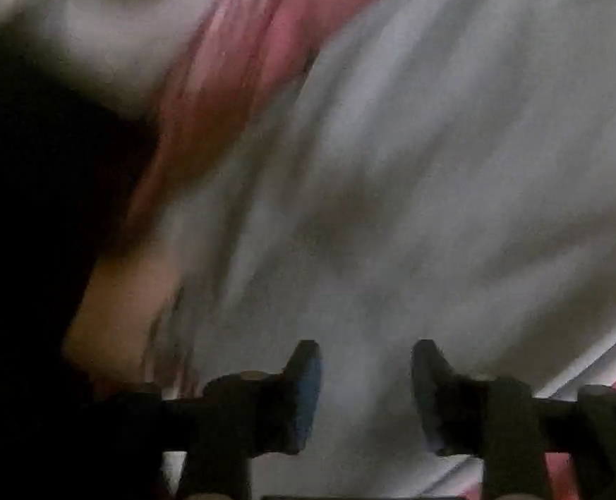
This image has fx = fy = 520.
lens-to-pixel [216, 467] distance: 7 cm
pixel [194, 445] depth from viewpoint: 7 cm
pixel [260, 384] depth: 10 cm
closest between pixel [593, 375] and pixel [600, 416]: pixel [600, 416]
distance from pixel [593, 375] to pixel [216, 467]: 15 cm
